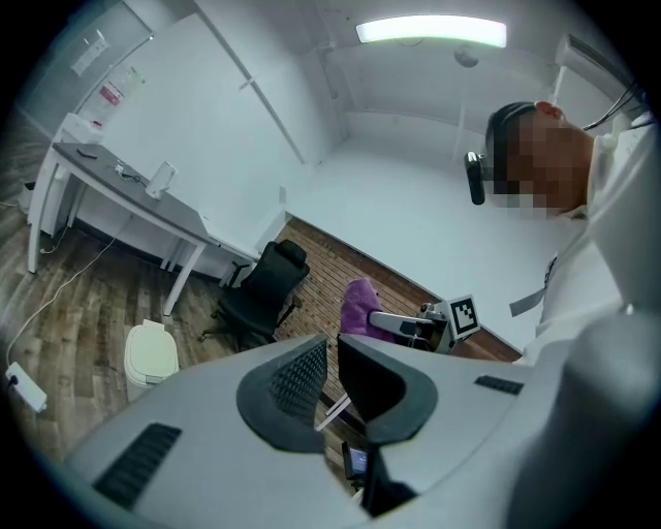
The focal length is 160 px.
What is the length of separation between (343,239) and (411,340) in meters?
1.439

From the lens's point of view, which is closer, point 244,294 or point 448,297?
point 448,297

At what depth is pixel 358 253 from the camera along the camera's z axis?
163.7 cm

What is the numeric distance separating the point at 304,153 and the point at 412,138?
4.857 feet

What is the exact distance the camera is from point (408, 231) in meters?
1.393

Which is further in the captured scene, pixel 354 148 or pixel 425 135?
pixel 354 148

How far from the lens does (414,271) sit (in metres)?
1.263

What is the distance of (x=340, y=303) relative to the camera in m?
1.521

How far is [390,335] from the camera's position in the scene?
0.227 m

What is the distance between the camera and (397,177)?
1651 millimetres

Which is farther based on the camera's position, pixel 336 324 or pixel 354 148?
pixel 354 148

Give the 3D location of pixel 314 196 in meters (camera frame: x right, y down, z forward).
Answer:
(-0.222, -0.818, 1.986)

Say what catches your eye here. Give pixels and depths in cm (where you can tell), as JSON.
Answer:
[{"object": "grey desk", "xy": [135, 196]}, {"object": "black office chair", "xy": [262, 289], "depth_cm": 144.5}, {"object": "bin", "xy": [148, 355]}]

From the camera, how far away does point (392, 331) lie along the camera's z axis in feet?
0.720

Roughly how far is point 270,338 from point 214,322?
61.3 cm

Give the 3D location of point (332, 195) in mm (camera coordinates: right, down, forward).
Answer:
(9, -787, 1884)

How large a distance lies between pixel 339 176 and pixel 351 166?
22.4 cm

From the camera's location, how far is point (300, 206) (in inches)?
79.31
